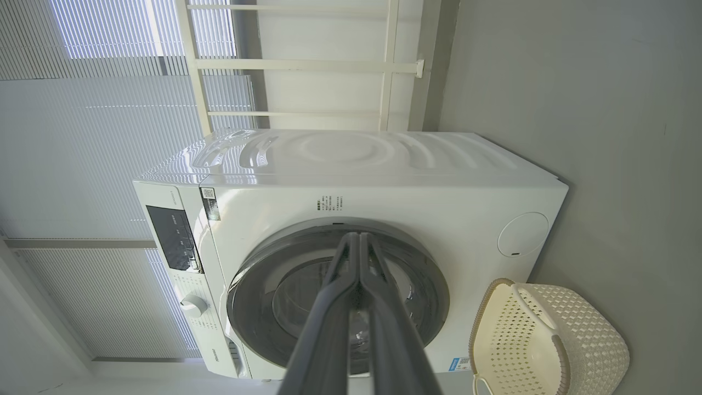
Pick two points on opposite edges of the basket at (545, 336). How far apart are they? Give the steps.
True size ≈ 27.3 cm
Opposite edges: (470, 336), (621, 336)
Apparent size = 621 − 470 = 151 px
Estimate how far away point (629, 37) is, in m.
0.369
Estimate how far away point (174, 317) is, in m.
1.739
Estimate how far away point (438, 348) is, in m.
0.676
